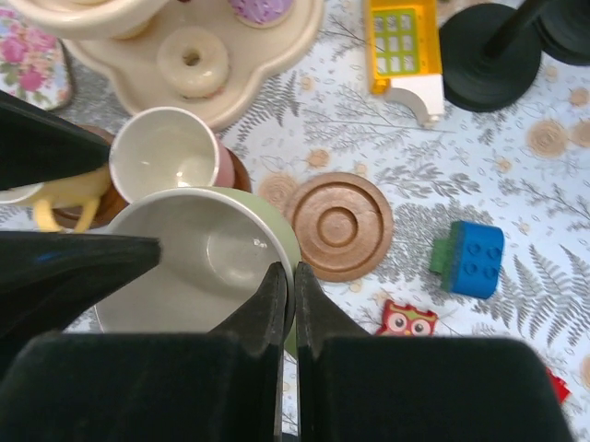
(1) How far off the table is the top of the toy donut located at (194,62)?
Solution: approx. 0.034 m
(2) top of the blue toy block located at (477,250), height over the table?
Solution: approx. 0.080 m
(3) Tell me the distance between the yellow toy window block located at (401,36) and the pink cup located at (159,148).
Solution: approx. 0.271 m
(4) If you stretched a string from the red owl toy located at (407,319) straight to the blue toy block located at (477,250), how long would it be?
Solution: approx. 0.099 m
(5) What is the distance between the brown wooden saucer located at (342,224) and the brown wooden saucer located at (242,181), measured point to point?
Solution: approx. 0.109 m
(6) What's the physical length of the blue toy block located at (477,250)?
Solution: approx. 0.058 m
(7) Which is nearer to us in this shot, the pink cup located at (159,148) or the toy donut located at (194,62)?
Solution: the pink cup
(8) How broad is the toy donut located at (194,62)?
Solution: approx. 0.068 m
